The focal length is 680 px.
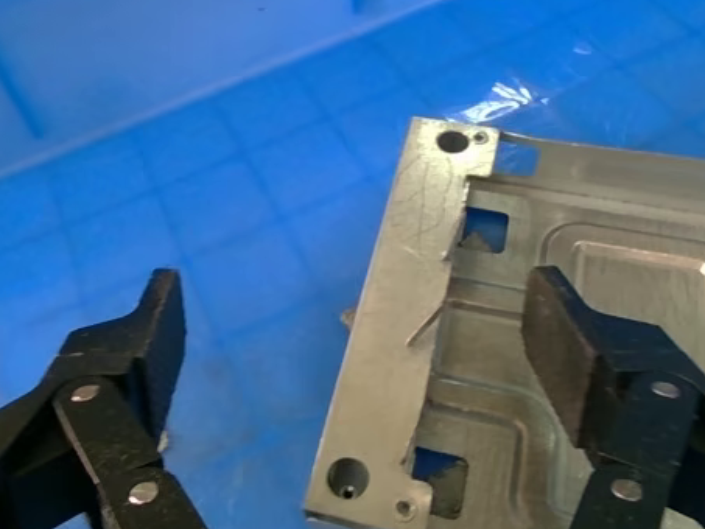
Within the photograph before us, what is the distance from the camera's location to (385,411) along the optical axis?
0.192m

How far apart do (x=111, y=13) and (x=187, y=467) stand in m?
0.196

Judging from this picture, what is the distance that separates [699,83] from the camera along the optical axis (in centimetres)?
31.7

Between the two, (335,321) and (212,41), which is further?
(212,41)

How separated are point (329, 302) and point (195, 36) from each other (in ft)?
0.490

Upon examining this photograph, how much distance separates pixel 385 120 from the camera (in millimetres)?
321

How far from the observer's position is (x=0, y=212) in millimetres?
310

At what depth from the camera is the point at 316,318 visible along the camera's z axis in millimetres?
262

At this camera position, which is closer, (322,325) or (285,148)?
(322,325)

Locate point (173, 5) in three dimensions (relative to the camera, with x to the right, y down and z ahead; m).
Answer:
(-0.081, -0.117, 0.299)

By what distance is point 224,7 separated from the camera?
1.024 feet

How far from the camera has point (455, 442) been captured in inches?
8.15

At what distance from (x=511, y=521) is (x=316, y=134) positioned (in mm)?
193

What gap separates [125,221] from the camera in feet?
0.980

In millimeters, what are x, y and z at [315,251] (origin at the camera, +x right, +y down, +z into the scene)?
(-16, -6, 280)

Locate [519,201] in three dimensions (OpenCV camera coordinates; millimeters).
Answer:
(64, -25, 268)

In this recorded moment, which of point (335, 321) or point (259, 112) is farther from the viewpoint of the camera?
point (259, 112)

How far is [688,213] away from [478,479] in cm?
13.5

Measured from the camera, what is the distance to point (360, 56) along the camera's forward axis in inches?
13.77

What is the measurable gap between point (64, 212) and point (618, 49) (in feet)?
0.905

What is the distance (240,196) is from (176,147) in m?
0.050
